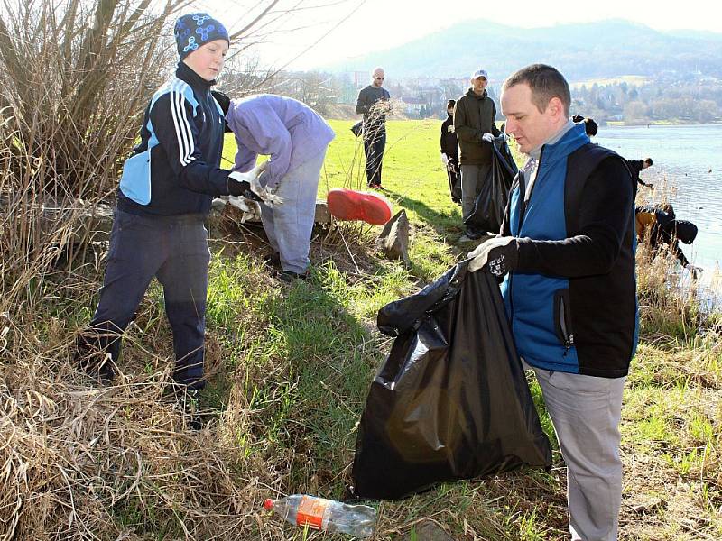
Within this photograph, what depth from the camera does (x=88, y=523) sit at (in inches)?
81.4

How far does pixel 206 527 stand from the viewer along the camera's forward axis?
7.39 ft

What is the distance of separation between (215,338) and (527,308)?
6.04 feet

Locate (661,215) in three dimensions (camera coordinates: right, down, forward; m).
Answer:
(2.61, -0.48, 5.78)

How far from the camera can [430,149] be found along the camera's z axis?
2036cm

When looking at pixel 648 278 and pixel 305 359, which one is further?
pixel 648 278

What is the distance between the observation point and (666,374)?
4188 mm

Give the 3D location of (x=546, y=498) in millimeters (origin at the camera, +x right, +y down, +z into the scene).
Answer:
(787, 967, 2832)

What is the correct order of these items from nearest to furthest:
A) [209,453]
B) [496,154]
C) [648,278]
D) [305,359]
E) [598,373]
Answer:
1. [598,373]
2. [209,453]
3. [305,359]
4. [648,278]
5. [496,154]

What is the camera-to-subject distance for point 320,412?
3.19 m

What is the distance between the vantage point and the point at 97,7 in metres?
3.98

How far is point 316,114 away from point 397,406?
2996 millimetres

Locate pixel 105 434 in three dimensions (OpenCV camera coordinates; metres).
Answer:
(-0.85, 0.54, 2.21)

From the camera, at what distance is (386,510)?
248 cm

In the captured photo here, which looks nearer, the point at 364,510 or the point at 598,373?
the point at 598,373

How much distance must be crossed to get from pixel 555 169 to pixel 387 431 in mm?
975

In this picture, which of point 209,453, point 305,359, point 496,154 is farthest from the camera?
point 496,154

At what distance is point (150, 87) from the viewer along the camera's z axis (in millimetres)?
4355

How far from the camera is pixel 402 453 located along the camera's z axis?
2166 millimetres

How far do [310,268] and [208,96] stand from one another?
2229 millimetres

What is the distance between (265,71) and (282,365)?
2387 millimetres

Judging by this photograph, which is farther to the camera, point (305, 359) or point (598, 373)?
point (305, 359)

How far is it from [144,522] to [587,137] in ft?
6.20
